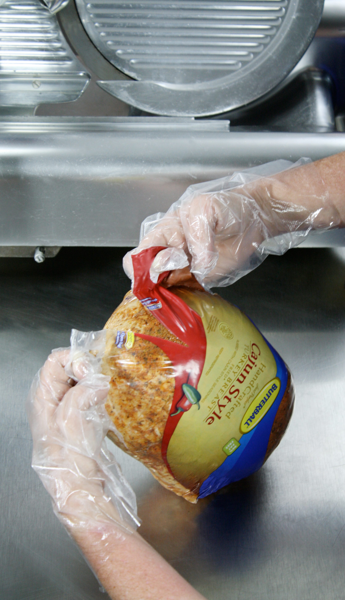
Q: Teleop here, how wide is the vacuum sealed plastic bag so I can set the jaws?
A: 18.5 cm
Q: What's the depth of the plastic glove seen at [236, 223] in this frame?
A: 80.1 cm
